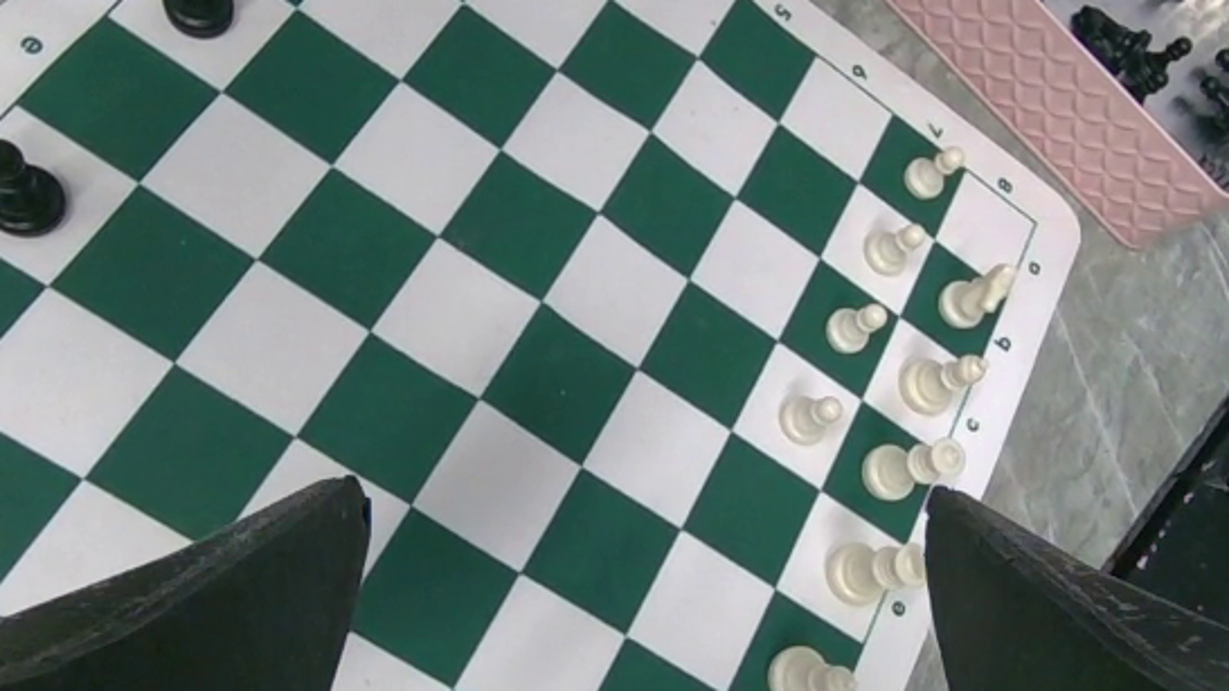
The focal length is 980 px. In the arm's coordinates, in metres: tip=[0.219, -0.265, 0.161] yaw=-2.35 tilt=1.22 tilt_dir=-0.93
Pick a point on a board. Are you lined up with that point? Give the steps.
Board: pixel (449, 262)
Going straight down, the gripper lands at: (473, 595)
Offset right in the picture ≈ -0.016 m
Offset up in the picture ≈ 0.098 m
Picture right, in the arm's axes = (cos(yaw), sin(yaw)) = (cos(-2.35), sin(-2.35)) = (-0.703, -0.711)
Picture up, in the arm's axes = (-sin(yaw), cos(yaw)) = (0.711, -0.703)
Move = offset right × picture right + offset up × picture up = -0.016 × (-0.703, -0.711) + 0.098 × (0.711, -0.703) = (0.081, -0.058) m
Target = tip + move = (0.219, -0.265) + (0.081, -0.058) = (0.300, -0.323) m
Distance to move = √(0.081² + (-0.058)²) = 0.100 m
Lined up (within 0.02 m)? 0.100 ≥ 0.02, so no
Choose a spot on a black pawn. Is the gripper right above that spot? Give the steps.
Black pawn: pixel (196, 3)
Going straight down, the gripper lands at: (473, 595)
Offset right in the picture ≈ -0.094 m
Offset up in the picture ≈ 0.160 m
Picture right, in the arm's axes = (cos(yaw), sin(yaw)) = (cos(-2.35), sin(-2.35)) = (-0.703, -0.711)
Picture up, in the arm's axes = (-sin(yaw), cos(yaw)) = (0.711, -0.703)
Move = offset right × picture right + offset up × picture up = -0.094 × (-0.703, -0.711) + 0.160 × (0.711, -0.703) = (0.180, -0.046) m
Target = tip + move = (0.219, -0.265) + (0.180, -0.046) = (0.399, -0.311) m
Distance to move = √(0.180² + (-0.046)²) = 0.186 m
Lined up (within 0.02 m)? 0.186 ≥ 0.02, so no
